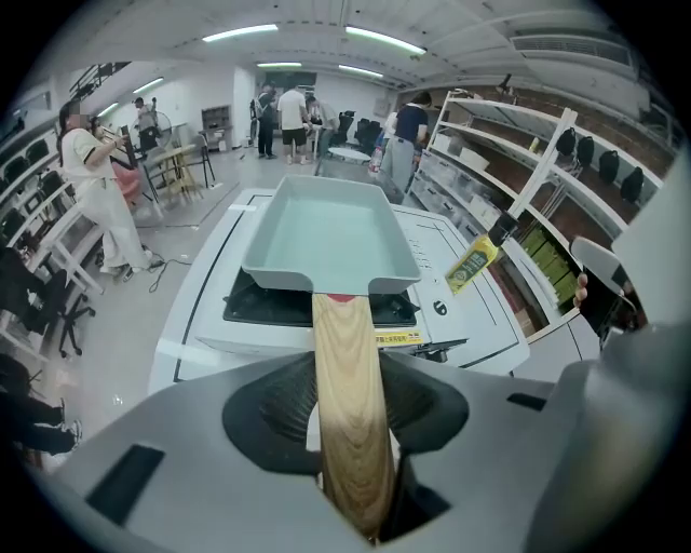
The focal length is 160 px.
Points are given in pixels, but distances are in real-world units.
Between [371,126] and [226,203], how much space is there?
495.0cm

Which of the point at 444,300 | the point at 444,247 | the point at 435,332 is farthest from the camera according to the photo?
the point at 444,247

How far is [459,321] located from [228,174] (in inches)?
144.94

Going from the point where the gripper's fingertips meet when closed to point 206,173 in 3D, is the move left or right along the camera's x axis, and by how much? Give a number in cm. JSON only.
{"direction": "left", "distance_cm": 270.4}

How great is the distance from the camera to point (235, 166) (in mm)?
2606

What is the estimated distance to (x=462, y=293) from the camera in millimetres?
355

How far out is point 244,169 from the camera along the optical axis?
2.56m

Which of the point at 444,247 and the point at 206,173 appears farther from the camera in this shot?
the point at 206,173

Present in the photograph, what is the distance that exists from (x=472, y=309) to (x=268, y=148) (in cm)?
442.3

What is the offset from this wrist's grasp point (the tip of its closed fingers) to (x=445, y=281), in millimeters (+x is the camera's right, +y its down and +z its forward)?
(154, -43, 130)

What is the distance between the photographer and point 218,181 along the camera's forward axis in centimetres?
211.7

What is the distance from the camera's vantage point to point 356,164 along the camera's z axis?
1.35m

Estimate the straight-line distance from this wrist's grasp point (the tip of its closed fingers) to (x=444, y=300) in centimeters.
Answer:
17.2

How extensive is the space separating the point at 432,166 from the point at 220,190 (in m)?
3.32

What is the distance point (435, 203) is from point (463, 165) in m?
0.70

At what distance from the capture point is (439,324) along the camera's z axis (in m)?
0.19

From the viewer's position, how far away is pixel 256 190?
1.543 ft

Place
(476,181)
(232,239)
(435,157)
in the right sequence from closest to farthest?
(232,239), (476,181), (435,157)

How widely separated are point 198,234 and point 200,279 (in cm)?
174.8

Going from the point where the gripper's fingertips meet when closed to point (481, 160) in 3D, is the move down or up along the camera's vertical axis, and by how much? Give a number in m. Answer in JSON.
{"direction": "up", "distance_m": 1.501}

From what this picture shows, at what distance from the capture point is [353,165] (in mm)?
1297

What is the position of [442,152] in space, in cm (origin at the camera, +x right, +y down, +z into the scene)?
(154.0, -194.3, 200.6)

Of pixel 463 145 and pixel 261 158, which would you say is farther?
pixel 261 158

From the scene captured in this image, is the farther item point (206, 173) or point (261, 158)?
point (261, 158)

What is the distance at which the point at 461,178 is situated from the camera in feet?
5.43

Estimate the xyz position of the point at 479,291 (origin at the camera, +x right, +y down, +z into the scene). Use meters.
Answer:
(0.370, 0.045, 0.373)

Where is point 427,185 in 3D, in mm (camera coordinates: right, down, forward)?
(1328, -1459, 2293)
